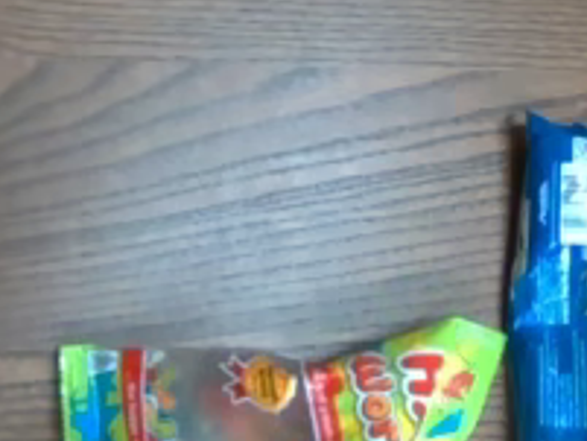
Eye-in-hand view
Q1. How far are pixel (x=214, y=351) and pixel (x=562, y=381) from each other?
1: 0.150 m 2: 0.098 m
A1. 1

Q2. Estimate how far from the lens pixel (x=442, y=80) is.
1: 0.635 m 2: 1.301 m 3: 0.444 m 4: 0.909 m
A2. 3

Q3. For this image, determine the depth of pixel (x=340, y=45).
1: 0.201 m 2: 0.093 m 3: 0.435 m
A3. 3

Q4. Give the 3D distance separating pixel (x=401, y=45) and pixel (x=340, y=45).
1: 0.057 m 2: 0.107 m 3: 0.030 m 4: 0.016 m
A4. 3

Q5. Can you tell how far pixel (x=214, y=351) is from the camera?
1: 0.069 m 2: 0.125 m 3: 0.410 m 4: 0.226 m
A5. 3

